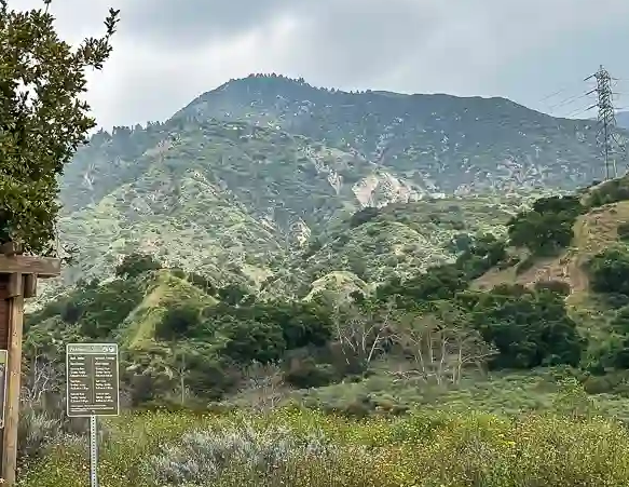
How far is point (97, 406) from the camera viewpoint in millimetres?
6710

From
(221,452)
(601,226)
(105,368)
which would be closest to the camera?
(105,368)

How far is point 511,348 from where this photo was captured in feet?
145

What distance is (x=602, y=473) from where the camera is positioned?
8.72m

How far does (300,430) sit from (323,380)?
32.9m

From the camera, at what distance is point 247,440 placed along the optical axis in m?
9.93

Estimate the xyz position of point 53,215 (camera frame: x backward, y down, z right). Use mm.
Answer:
(-7989, -249, -2256)

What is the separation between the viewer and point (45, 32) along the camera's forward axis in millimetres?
8555

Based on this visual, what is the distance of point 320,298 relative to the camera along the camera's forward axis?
56738 millimetres

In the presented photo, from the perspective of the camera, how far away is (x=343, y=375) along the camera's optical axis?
44822 millimetres

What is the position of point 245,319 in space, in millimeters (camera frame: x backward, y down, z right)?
(-49028, 3948, -3605)

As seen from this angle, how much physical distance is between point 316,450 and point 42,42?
4.73m

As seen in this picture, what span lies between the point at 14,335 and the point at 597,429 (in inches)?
253

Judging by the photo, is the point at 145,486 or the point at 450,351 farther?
the point at 450,351

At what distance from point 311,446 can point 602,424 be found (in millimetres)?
3825

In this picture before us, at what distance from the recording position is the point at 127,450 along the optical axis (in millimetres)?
10564

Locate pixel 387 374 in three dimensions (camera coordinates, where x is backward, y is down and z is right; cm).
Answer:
(-4419, 608, 335)

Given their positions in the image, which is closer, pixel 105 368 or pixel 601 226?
pixel 105 368

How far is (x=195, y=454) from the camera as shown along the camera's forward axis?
32.0 ft

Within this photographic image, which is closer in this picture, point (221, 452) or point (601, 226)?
point (221, 452)

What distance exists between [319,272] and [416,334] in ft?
93.6

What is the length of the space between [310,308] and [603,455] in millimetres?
40635

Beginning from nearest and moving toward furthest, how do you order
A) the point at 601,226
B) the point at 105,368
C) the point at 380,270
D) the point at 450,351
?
1. the point at 105,368
2. the point at 450,351
3. the point at 601,226
4. the point at 380,270
